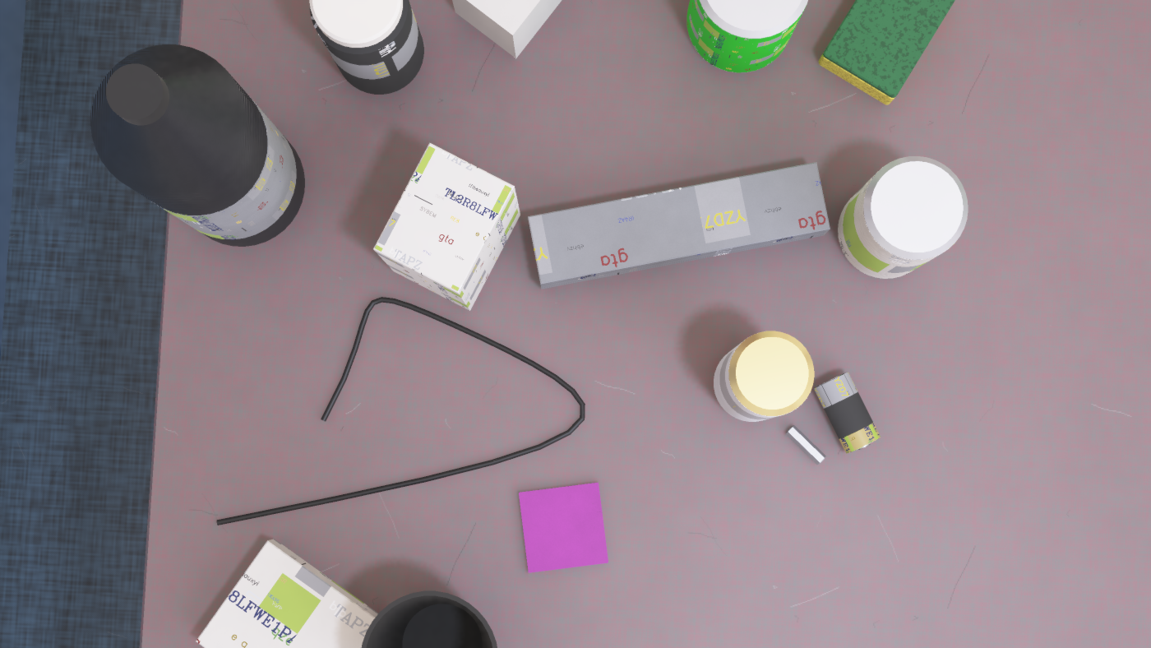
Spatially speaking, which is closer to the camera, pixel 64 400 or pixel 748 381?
pixel 748 381

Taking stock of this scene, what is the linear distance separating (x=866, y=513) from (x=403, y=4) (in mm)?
464

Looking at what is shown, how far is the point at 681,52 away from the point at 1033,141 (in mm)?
253

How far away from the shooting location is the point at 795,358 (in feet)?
3.698

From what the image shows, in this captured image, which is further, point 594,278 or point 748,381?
point 594,278

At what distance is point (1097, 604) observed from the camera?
4.094ft

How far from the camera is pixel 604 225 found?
123.2 cm

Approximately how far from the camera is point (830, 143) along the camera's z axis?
1273mm

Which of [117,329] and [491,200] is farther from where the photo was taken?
[117,329]

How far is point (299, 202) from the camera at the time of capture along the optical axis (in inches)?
49.68

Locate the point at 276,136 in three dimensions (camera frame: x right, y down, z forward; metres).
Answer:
(-0.191, -0.120, 1.163)

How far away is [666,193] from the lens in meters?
1.234

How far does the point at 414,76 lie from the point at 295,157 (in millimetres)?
102

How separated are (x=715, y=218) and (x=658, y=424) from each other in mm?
148

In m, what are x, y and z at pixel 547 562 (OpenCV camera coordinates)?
(-0.019, 0.163, 1.246)

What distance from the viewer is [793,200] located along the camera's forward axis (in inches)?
48.57

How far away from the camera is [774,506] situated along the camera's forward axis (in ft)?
4.111
